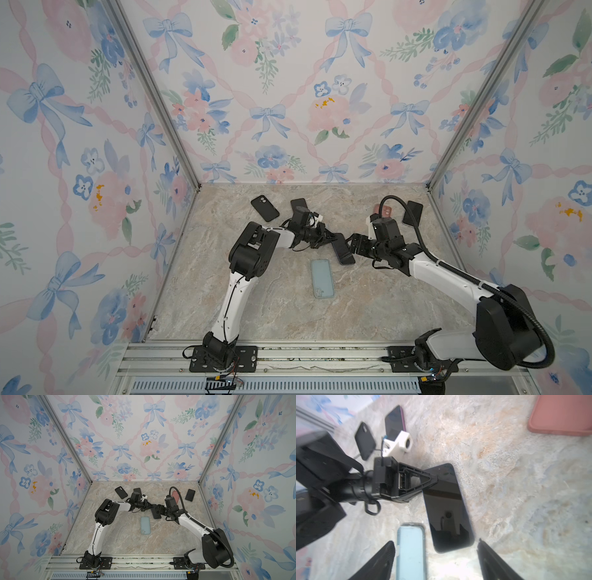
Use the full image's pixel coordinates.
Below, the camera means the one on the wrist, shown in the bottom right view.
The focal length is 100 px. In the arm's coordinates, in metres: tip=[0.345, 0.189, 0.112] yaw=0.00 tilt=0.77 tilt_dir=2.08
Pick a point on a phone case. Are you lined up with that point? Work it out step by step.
Phone case: pixel (410, 549)
Where the gripper would land if lowered straight down: (459, 527)
Error right in the image ≈ -0.114 m
Error up in the image ≈ -0.051 m
Image right, in the arm's axes = (cos(yaw), sin(yaw)) = (cos(0.00), sin(0.00)) = (1.000, 0.000)
Image up, in the arm's axes = (-sin(yaw), cos(yaw)) = (0.000, 1.000)
Move = error right · image right + error up · image up = -0.114 · (1.000, 0.000) + (-0.051) · (0.000, 1.000) = (-0.114, -0.051) m
New position = tip + move = (0.345, 0.189) + (-0.114, -0.051) = (0.231, 0.138) m
Length of the move = √((-0.114)² + (-0.051)²) = 0.125 m
Lined up (within 0.02 m)? 0.125 ≥ 0.02, so no
